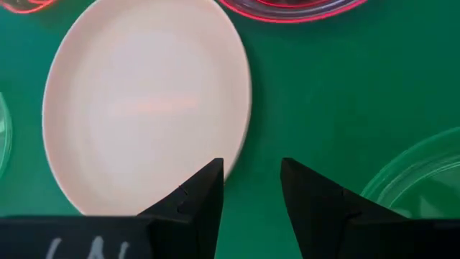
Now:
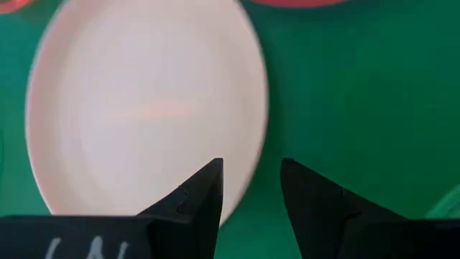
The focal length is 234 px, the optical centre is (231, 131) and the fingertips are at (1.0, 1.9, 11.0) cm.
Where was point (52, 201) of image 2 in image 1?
[72, 194]
